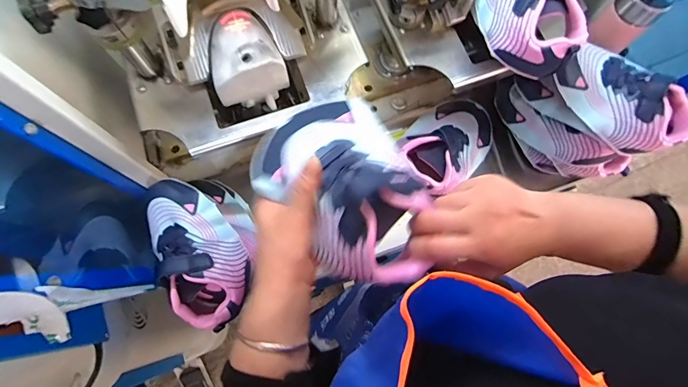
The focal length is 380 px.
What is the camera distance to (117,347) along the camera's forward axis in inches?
25.10

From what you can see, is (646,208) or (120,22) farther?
(120,22)

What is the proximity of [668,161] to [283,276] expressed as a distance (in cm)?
182.0

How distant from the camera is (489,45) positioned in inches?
19.99

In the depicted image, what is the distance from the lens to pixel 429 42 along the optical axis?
0.591 meters

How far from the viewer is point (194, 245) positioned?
50.2 cm

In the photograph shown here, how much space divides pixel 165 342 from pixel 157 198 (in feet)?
2.243

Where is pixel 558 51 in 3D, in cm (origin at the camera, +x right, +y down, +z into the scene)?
(25.5, -16.9, 45.6)

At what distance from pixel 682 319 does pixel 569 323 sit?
0.073 m

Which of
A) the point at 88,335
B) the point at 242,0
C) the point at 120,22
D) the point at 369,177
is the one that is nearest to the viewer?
the point at 369,177

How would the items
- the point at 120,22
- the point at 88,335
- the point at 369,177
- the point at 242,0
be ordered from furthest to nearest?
the point at 88,335 > the point at 242,0 > the point at 120,22 > the point at 369,177

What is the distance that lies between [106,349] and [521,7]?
76.5cm

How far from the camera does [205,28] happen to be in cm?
49.4

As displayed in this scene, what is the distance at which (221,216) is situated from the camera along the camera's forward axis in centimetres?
52.3

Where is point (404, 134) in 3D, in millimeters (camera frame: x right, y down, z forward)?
(110, -107, 698)

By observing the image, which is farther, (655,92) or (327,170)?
(655,92)

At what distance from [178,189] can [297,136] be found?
240mm

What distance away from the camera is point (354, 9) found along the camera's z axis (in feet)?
2.502

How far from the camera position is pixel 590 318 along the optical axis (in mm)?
303

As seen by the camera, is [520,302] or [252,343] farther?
[252,343]

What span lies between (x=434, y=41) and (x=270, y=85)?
0.269m

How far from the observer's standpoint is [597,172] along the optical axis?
0.618 meters

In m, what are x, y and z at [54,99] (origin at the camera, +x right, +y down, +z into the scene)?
(-0.287, -0.093, 0.379)
